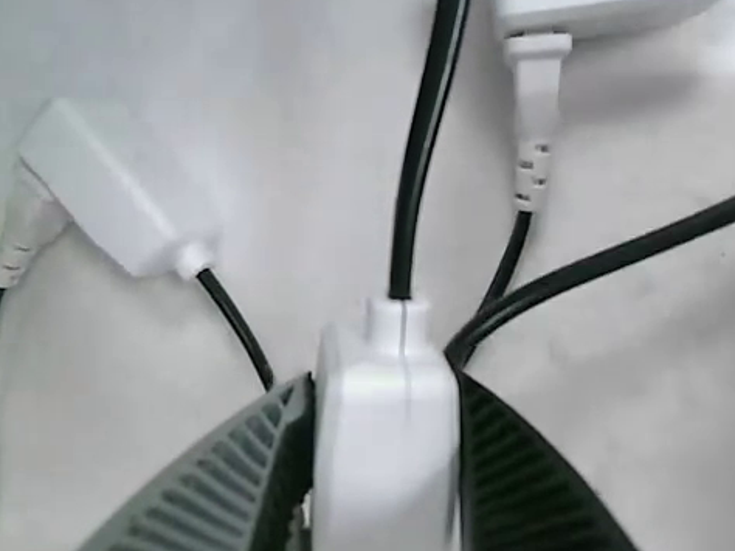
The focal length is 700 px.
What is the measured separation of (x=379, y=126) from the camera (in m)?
0.162

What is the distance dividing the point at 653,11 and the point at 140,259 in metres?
0.130

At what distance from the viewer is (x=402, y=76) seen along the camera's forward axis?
159mm

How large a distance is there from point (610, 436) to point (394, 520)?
2.92 inches

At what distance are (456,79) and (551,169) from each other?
0.029 meters

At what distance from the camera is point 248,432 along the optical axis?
0.112 m

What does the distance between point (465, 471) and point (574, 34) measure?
98mm

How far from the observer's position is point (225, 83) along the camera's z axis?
0.170 metres

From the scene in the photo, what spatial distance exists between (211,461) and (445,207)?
8.2 centimetres

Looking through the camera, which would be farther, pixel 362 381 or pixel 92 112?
pixel 92 112

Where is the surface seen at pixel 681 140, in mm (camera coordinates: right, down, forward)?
(66, -29, 150)

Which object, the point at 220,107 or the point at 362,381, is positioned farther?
the point at 220,107

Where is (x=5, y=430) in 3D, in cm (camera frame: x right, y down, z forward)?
(-10.3, 4.4, 19.9)

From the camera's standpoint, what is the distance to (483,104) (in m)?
0.156

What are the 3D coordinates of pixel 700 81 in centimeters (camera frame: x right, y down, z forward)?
(6.9, -4.0, 14.7)

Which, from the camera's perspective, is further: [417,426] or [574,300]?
[574,300]

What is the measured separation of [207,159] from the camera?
175 mm

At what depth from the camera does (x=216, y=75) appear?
170mm

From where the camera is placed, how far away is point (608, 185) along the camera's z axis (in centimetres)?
15.3

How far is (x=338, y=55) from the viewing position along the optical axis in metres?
0.161

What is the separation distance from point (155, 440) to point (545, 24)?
0.141 m
